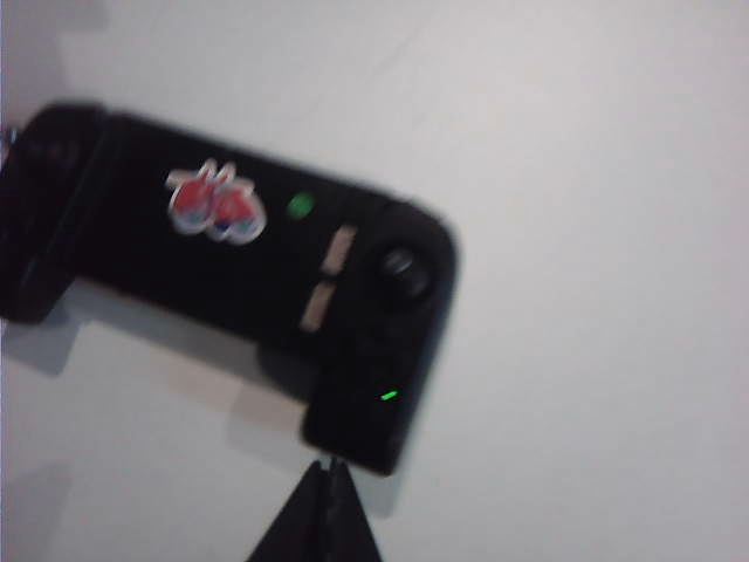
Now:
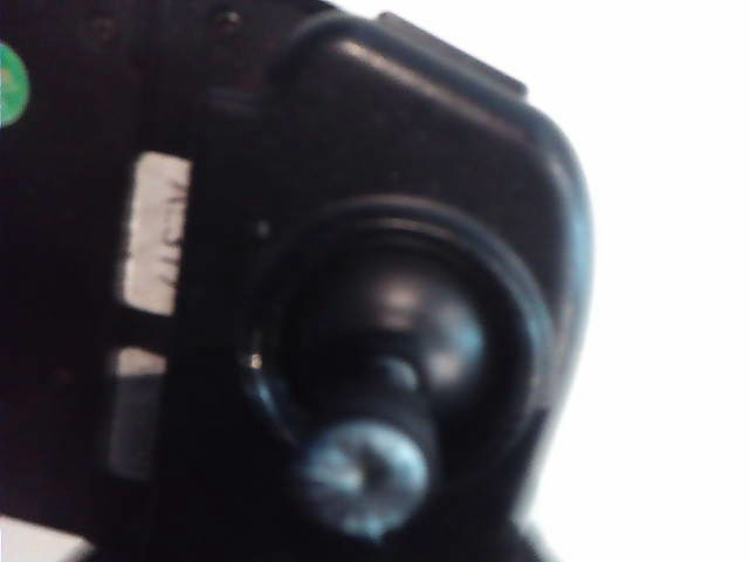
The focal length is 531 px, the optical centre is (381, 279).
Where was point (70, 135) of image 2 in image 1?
[323, 213]
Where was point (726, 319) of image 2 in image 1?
[535, 313]
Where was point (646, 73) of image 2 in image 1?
[503, 222]
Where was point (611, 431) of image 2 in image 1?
[493, 361]
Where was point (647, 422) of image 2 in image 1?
[507, 357]
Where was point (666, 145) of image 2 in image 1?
[510, 247]
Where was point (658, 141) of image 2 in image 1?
[508, 245]
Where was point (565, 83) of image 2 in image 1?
[477, 223]
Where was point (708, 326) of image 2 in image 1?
[529, 316]
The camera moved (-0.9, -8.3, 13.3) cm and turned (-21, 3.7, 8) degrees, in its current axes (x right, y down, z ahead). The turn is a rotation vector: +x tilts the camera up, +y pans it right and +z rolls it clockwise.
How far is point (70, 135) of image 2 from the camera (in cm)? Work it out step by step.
Match in image 1: (323, 213)
Lens distortion: small
With the camera's turn undone = (323, 213) rotated by (21, -3.7, -8) degrees = (254, 8)
Disparity in x = 254 − 70 = 184 px
Pixels from centre = 254 − 381 = -127 px
Depth = (focal length × move right − pixels from centre × move ahead) ÷ disparity = (531 × (-0.9) − (-127) × 13.3) ÷ 184 = (-477.9 − (-1689.1)) ÷ 184 = 1211.2 ÷ 184 = 6.6 cm
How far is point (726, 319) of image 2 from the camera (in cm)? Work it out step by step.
Match in image 1: (535, 313)
Lens distortion: small
With the camera's turn undone = (535, 313) rotated by (21, -3.7, -8) degrees = (495, 94)
Disparity in x = 495 − 726 = -231 px
Pixels from centre = 495 − 381 = 114 px
Depth = (focal length × move right − pixels from centre × move ahead) ÷ disparity = (531 × (-0.9) − 114 × 13.3) ÷ (-231) = (-477.9 − 1516.2) ÷ (-231) = -1994.1 ÷ (-231) = 8.6 cm
